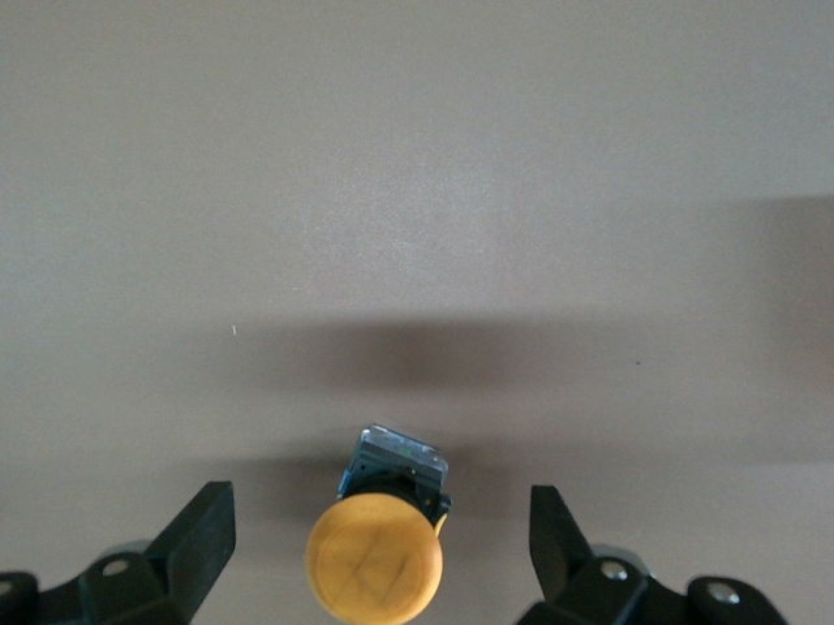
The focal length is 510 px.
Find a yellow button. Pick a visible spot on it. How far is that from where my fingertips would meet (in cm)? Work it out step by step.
Where the fingertips would meet: at (387, 497), depth ~ 16.4 cm
Yellow button: at (374, 556), depth ~ 13.8 cm
Forward = object depth - fingertip depth = 13.8 - 16.4 = -2.6 cm
Right of the fingertips ~ -0.2 cm
Down from the fingertips ~ 0.7 cm
Straight-line distance = sqrt(forward**2 + right**2 + down**2) = sqrt((-2.6)**2 + (-0.2)**2 + 0.7**2) = 2.7 cm
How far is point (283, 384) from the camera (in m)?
0.215
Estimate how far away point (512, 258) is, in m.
0.210
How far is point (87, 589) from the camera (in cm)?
10.1
